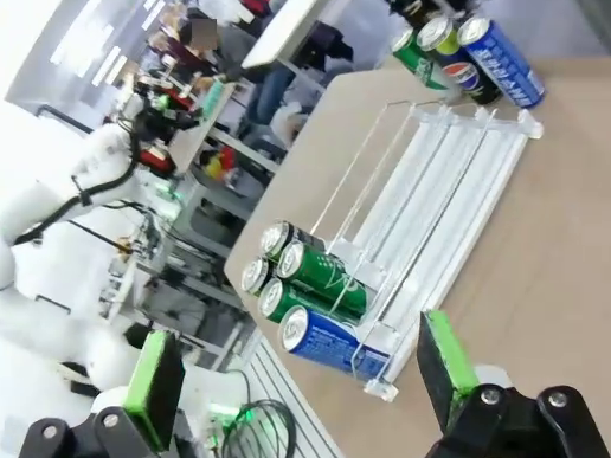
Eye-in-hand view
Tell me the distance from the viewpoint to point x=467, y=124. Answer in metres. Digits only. 0.57
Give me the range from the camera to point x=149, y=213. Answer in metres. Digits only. 2.64
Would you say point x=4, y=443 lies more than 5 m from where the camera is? No
